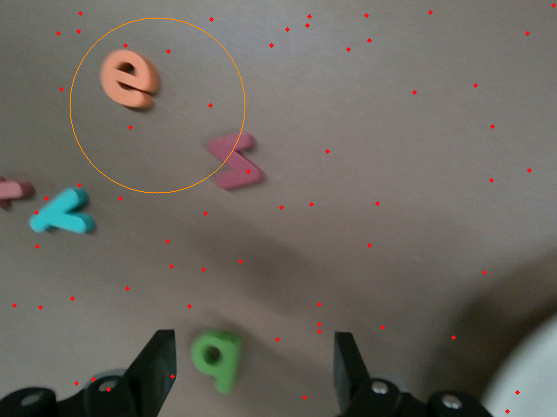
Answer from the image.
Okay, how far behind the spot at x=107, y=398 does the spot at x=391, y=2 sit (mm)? about 58 millimeters
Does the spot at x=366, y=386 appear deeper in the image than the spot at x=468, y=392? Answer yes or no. no
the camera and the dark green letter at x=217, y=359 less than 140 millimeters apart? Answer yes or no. no
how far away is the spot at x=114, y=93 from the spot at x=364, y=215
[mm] about 136 millimeters
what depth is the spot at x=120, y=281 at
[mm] about 208 millimeters
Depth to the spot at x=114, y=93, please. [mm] about 182 millimeters
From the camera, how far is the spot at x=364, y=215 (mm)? about 181 millimeters
